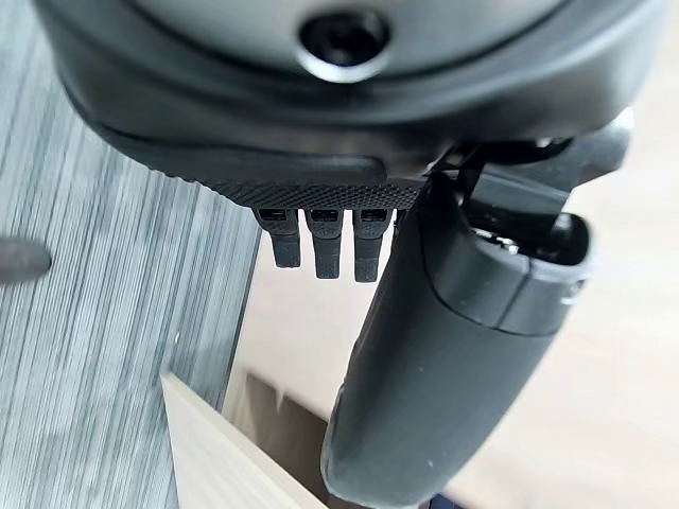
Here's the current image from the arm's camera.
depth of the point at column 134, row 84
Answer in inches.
About 1.9 in.
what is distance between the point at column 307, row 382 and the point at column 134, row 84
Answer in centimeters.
About 51.7 cm.
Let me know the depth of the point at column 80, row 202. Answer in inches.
About 20.0 in.
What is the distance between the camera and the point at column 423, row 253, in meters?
About 0.057 m.
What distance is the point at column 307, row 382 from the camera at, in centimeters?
About 51.7 cm.
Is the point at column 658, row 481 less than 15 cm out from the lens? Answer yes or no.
No.
